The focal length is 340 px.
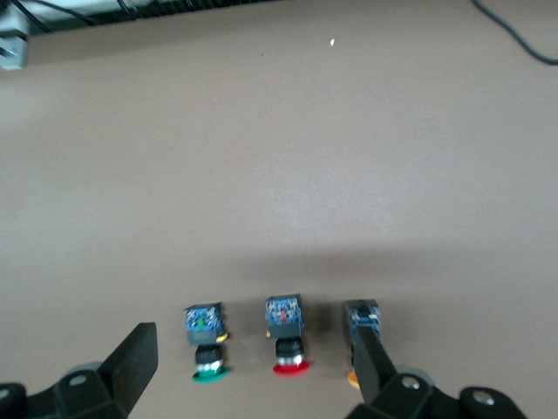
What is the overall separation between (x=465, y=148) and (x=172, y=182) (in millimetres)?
325

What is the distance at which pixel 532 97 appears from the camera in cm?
33.9

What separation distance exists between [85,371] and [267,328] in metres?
0.279

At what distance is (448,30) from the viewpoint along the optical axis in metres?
0.355

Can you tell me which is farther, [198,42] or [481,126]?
[198,42]

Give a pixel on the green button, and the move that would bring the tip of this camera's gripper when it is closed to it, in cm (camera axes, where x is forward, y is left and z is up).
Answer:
[207,345], offset (20.2, 6.9, -8.7)

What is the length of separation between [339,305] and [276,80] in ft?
0.849

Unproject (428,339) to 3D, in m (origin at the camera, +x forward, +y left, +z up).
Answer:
(0.347, -0.152, -0.133)

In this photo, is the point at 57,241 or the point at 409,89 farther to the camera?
the point at 57,241

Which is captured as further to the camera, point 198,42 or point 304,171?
point 198,42

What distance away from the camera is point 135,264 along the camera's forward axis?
402 millimetres

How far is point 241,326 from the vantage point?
1.246 feet

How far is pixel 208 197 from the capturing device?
0.390 meters

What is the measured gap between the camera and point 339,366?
0.360m

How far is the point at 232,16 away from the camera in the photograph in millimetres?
395

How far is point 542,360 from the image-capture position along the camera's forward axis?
1.080 feet

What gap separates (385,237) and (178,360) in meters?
0.275

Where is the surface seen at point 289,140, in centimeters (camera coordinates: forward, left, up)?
(37.8, -1.0, 7.8)
